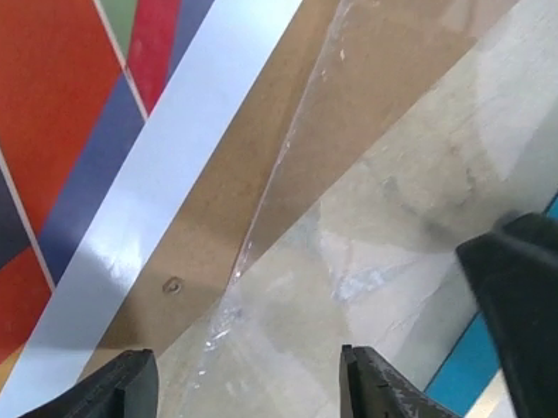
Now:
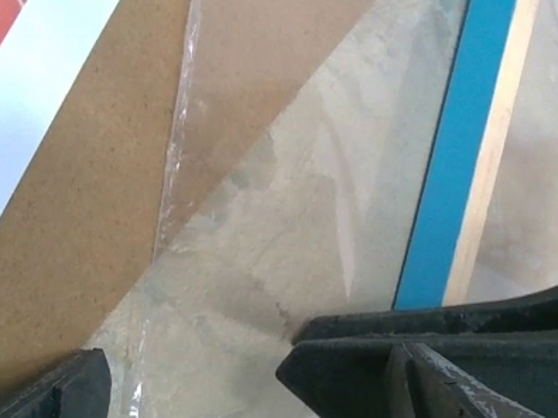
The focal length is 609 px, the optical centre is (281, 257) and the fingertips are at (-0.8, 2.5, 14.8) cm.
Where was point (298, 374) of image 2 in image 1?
[474, 260]
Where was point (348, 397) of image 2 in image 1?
[512, 300]
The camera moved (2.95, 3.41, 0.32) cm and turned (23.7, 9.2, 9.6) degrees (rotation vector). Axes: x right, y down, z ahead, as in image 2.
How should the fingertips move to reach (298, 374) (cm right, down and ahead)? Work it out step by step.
In image 1: (474, 260)
Lens distortion: small
Without the rotation = (474, 260) rotated by (-23.7, -9.2, -9.6) degrees = (401, 495)
Shift in y = 495 - 374 = 121 px
Pixels from centre = 495 - 257 = 238 px
Depth = (focal length × move down - pixels from centre × move ahead) / shift = (609 × 3.41 - 238 × 0.32) / 121 = (2076.69 - 76.16) / 121 = 2000.53 / 121 = 16.5 cm
Right of the camera = (x - centre x) × depth / focal length = (298 - 281) × 16.5 / 609 = 0.5 cm
Down from the camera = (y - centre y) × depth / focal length = (374 - 257) × 16.5 / 609 = 3.2 cm
From the fingertips = (right, down, depth) - fingertips = (0.5, 3.2, 16.5) - (-0.8, 2.5, 14.8) = (1.3, 0.7, 1.7) cm
Between the fingers? maybe
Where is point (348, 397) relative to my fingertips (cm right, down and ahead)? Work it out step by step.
In image 1: (512, 300)
Lens distortion: small
Without the rotation = (512, 300) rotated by (-23.7, -9.2, -9.6) degrees = (450, 531)
Shift in y = 531 - 397 = 134 px
Pixels from centre = 531 - 257 = 274 px
Depth = (focal length × move down - pixels from centre × move ahead) / shift = (609 × 3.41 - 274 × 0.32) / 134 = (2076.69 - 87.68) / 134 = 1989.01 / 134 = 14.8 cm
Right of the camera = (x - centre x) × depth / focal length = (348 - 281) × 14.8 / 609 = 1.6 cm
Down from the camera = (y - centre y) × depth / focal length = (397 - 257) × 14.8 / 609 = 3.4 cm
From the fingertips = (right, down, depth) - fingertips = (1.6, 3.4, 14.8) - (-0.8, 2.5, 14.8) = (2.4, 0.9, 0.0) cm
Between the fingers? maybe
